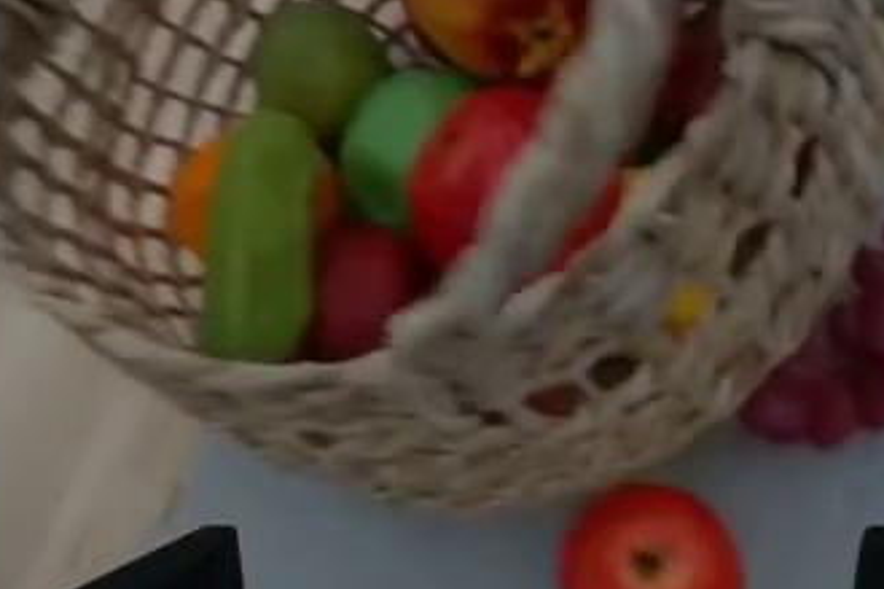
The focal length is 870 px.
**Question:** If a perception system reported the fruit at (x=654, y=584)'s side relative to the gripper in the camera view without error, which side would it report, right or left?
**Answer:** right

**Question:** Suppose the picture is spun 180°: on which side of the dark red apple at (x=366, y=262) does the fruit at (x=654, y=584) land, left or right?
**Answer:** left

**Question:** If the items were numbered upward starting from the bottom of the picture, which of the produce at (x=321, y=63) or the dark red apple at (x=366, y=262) gets the larger number?
**Answer:** the produce

**Question:** To crop the produce at (x=321, y=63) out of the photo while keeping the dark red apple at (x=366, y=262), which edge should you trim from: bottom or top?
**Answer:** top

